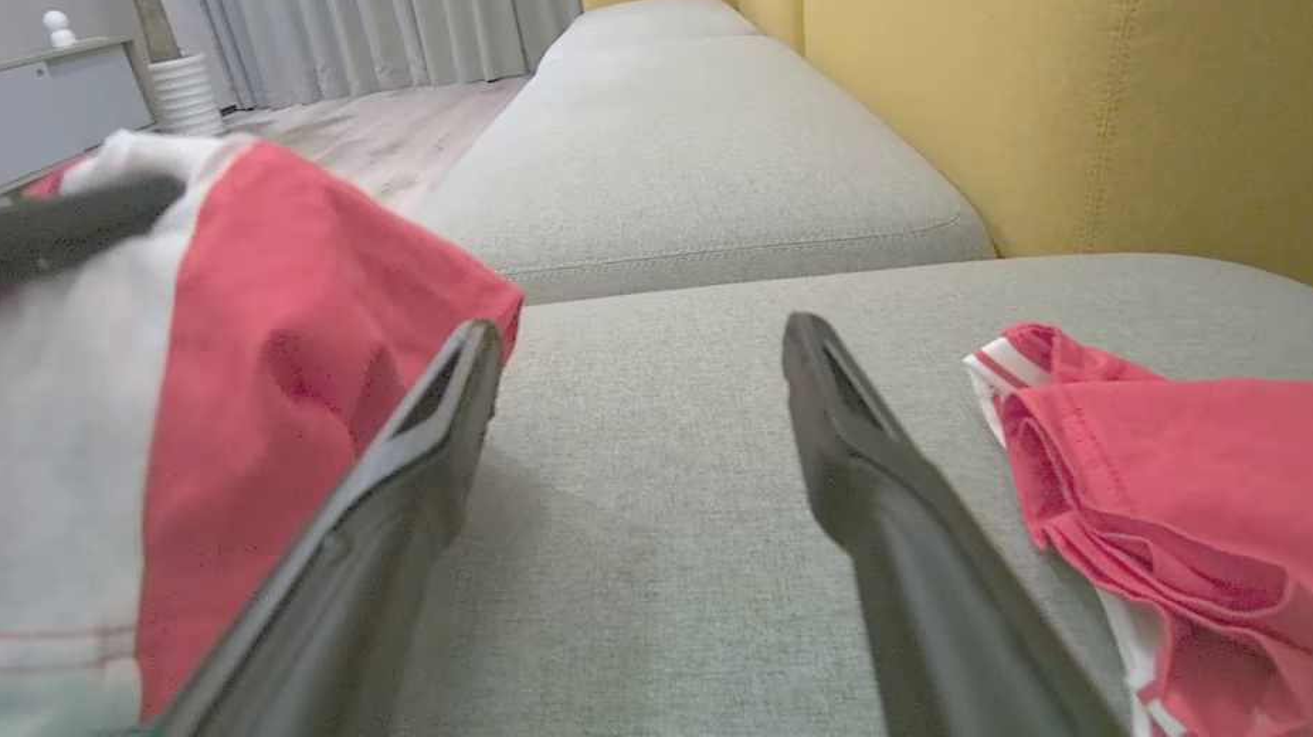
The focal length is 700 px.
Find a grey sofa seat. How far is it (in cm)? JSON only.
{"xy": [678, 167], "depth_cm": 66.3}
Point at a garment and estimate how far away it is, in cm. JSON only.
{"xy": [1289, 519], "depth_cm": 17.4}
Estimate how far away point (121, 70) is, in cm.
252.8
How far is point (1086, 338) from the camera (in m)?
0.33
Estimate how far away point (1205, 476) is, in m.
0.19
